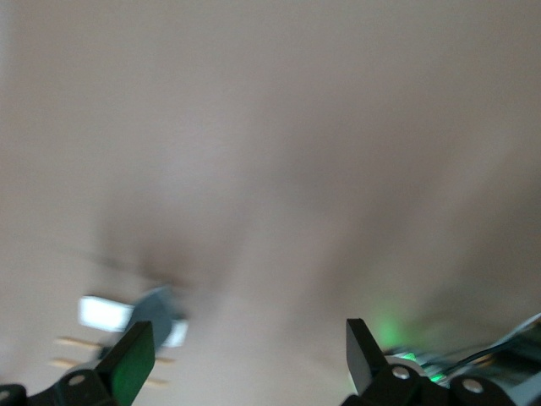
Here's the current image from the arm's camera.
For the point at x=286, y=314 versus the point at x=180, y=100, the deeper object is the point at x=286, y=314.
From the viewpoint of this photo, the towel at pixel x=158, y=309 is 27.0 in away.
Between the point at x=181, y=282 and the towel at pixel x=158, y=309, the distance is 2.8 in.
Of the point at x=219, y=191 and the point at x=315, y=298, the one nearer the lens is the point at x=219, y=191.
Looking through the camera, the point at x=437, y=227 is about 23.2 in away.
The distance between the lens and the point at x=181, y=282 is 27.5 in.
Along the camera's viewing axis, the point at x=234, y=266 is 26.1 in out.
